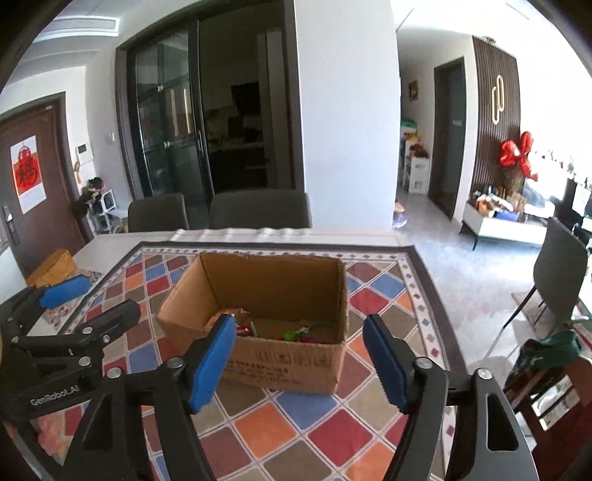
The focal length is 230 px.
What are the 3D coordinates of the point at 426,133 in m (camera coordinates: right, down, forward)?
(1.990, -1.903, 2.790)

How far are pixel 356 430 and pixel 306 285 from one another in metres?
0.23

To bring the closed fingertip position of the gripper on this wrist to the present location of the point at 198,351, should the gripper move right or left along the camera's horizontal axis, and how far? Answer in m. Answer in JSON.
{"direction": "left", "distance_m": 0.044}

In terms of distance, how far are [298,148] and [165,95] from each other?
1.20 metres

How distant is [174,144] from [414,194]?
3.33m

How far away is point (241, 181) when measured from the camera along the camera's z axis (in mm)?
3431

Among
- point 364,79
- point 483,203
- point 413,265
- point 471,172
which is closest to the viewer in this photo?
point 413,265

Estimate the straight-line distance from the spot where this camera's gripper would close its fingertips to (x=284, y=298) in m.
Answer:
0.25

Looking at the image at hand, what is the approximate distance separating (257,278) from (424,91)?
3891 millimetres

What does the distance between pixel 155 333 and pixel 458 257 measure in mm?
2256

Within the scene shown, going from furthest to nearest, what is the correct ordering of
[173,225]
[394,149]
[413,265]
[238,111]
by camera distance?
[238,111]
[394,149]
[173,225]
[413,265]

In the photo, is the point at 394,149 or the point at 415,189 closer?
the point at 394,149

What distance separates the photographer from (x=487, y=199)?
158.5 centimetres

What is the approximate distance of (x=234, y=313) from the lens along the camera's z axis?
38.3cm

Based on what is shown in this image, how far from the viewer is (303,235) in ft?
2.31

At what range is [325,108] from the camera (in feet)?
3.69

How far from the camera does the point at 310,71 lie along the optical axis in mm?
1004

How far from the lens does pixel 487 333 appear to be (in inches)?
41.27

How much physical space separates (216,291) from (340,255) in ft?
1.11

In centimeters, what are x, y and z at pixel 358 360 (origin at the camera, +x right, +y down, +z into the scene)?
(9.8, 17.4, 33.7)

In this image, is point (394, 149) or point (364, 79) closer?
point (364, 79)

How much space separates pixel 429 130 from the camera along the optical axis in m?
2.66

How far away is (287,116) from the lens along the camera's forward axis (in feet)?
4.18

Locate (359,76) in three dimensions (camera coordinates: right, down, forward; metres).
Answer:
(0.349, -1.028, 0.987)

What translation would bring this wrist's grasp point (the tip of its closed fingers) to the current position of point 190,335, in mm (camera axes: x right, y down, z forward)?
(-128, 58, 106)

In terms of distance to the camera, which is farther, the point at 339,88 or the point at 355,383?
the point at 339,88

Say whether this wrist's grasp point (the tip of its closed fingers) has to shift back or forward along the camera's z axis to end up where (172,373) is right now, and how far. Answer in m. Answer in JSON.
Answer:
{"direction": "back", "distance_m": 0.061}
